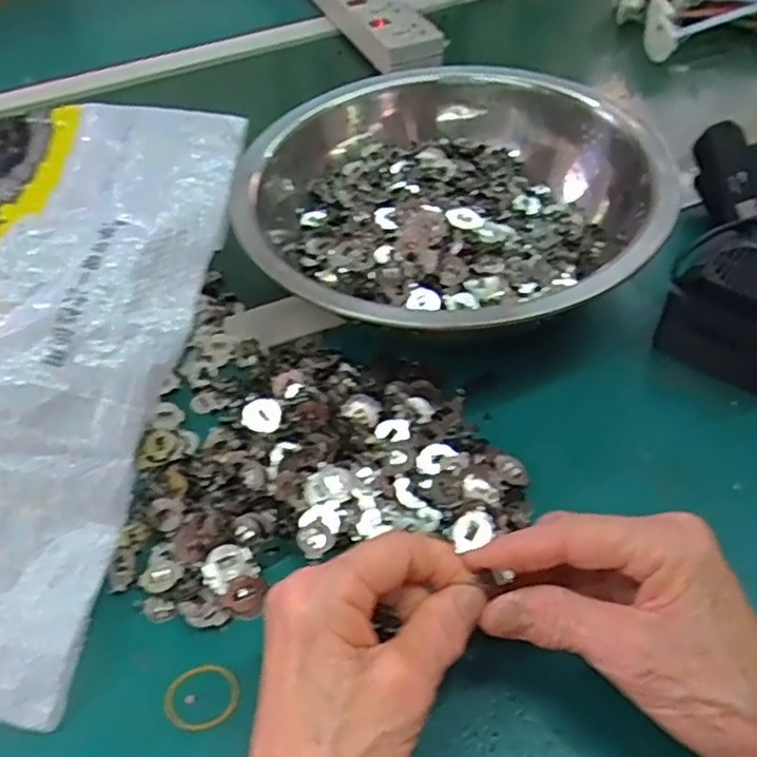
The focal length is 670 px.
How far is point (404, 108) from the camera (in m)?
0.390
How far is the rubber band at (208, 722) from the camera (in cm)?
29.3
